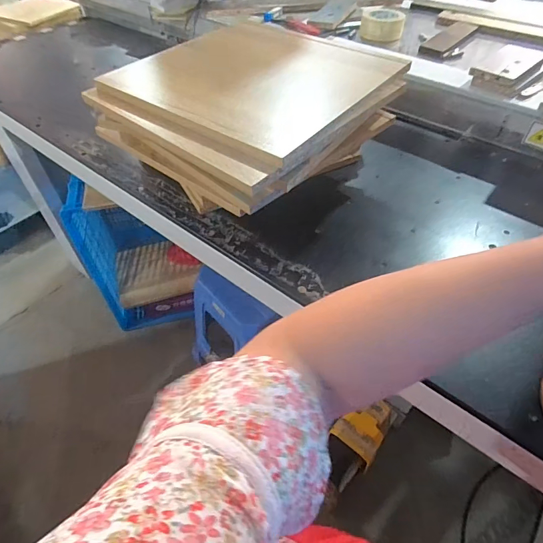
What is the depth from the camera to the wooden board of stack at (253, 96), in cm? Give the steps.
Edge pixels: (97, 86), (408, 61)
Real span across the line of sight ≈ 50.8 cm
Apparent span = √((408 - 97)² + (86 - 61)²) = 312 px
Focal length ≈ 380 px
Distance from the camera = focal length · real span / apparent span = 380 · 50.8 / 312 = 61.9 cm
